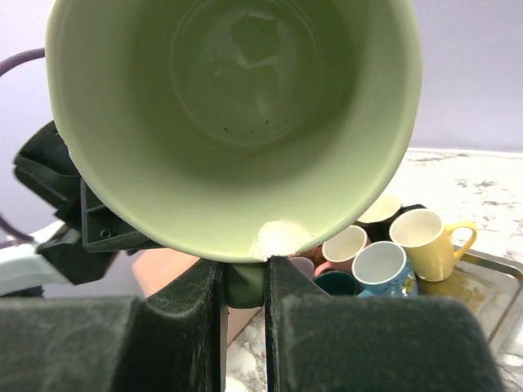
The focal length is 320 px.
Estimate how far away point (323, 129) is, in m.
0.135
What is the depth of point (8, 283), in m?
0.375
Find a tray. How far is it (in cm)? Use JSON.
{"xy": [485, 282], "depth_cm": 47.5}
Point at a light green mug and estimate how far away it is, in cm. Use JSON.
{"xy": [239, 128], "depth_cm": 15.6}
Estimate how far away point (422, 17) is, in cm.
58.9
